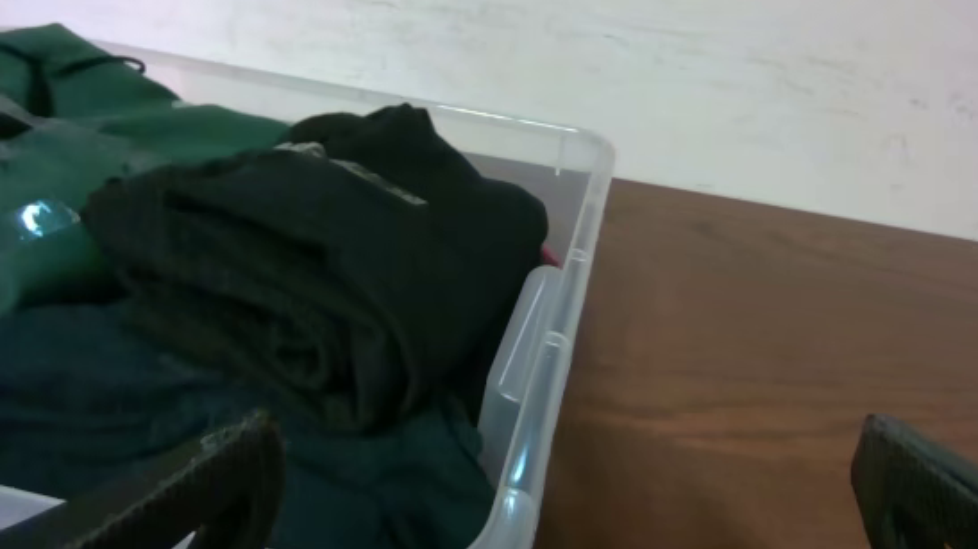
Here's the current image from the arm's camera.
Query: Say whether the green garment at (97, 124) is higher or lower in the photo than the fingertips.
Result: Higher.
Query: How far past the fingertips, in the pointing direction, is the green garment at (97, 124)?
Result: 6.8in.
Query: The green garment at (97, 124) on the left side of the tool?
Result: Yes.
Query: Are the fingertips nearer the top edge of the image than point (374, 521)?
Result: Yes.
